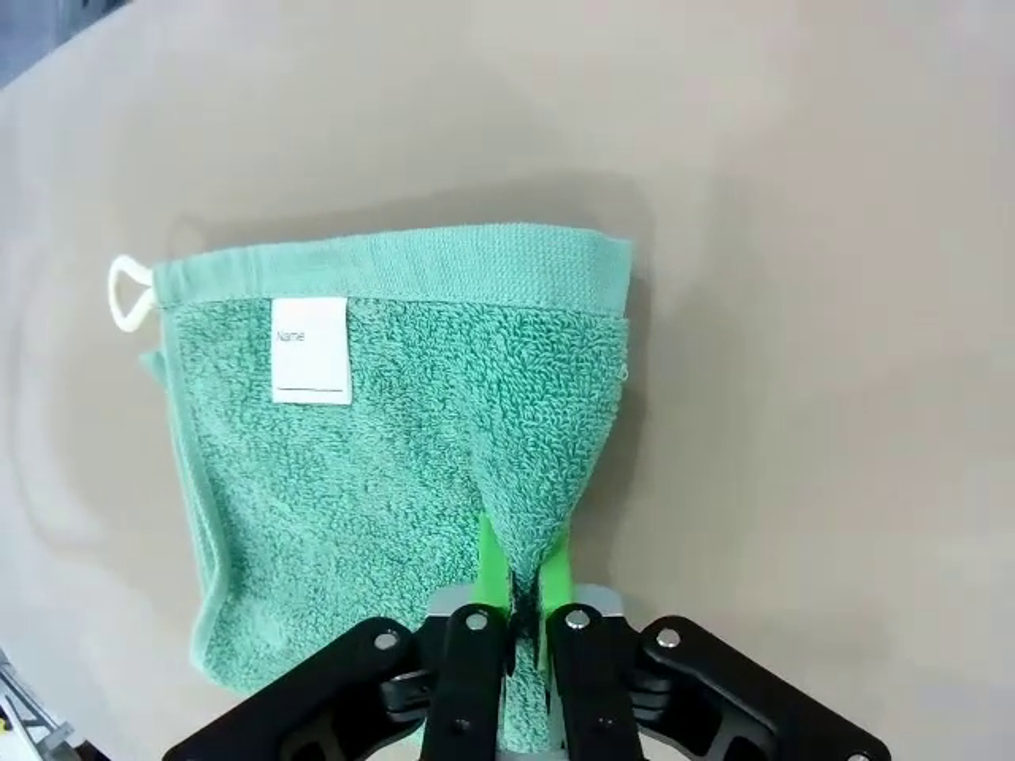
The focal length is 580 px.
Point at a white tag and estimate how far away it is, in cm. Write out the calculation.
Pixel: (311, 373)
Opposite edges: (311, 298), (311, 403)
Apparent size = 403 - 298 = 105 px
Actual size ≈ 2.8 cm
Depth = focal length · actual size / apparent size = 580 · 2.8 / 105 = 15.5 cm
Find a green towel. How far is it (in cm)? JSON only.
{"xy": [337, 514], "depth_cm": 15.6}
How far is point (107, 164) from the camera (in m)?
0.208
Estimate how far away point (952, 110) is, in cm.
10.8
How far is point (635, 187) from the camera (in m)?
0.144
